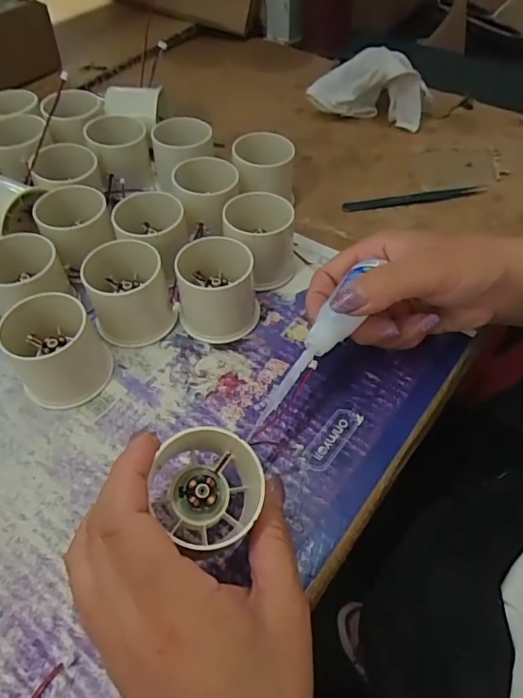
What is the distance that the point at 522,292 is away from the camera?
0.291 m

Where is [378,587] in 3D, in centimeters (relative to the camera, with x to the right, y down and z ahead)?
(7.7, 15.7, 32.8)

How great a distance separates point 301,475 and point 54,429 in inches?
5.98

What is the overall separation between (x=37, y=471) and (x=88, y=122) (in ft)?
0.967

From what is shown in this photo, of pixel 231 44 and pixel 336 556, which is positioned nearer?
pixel 336 556

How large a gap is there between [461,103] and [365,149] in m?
0.146

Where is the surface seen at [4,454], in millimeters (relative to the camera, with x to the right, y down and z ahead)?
(-151, 62, 292)

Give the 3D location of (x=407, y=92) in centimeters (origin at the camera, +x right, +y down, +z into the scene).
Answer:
(14.4, -25.1, 48.8)

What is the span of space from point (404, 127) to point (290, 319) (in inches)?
11.44

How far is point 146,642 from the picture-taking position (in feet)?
0.576

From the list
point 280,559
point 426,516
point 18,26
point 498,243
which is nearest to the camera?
point 280,559

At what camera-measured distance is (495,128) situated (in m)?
0.508

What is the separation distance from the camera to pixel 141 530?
185 millimetres

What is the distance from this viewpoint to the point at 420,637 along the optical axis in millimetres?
307

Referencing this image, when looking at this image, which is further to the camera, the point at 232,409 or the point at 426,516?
the point at 426,516

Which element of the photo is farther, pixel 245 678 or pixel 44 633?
pixel 44 633

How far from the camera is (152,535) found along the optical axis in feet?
0.608

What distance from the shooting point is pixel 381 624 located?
0.315m

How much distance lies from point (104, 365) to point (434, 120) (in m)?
0.429

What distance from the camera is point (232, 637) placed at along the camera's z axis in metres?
0.176

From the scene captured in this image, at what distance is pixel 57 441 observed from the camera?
0.298 meters

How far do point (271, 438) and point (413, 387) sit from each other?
98 millimetres

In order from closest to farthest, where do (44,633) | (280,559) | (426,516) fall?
(280,559)
(44,633)
(426,516)
